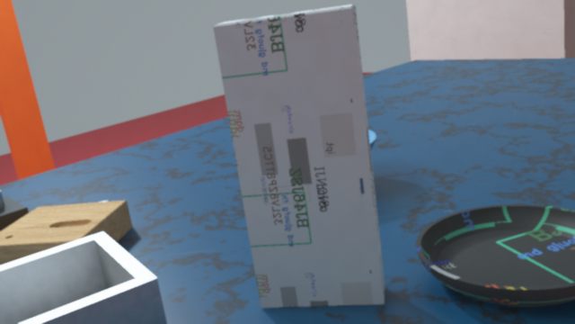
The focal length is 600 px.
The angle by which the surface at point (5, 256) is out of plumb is 0 deg.
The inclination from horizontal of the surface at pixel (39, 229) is 0 deg.
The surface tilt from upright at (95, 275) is 0 deg.
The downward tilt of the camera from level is 16 deg.
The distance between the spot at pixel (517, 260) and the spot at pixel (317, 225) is 10 centimetres.
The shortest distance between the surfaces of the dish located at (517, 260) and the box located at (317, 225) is 2 centimetres.
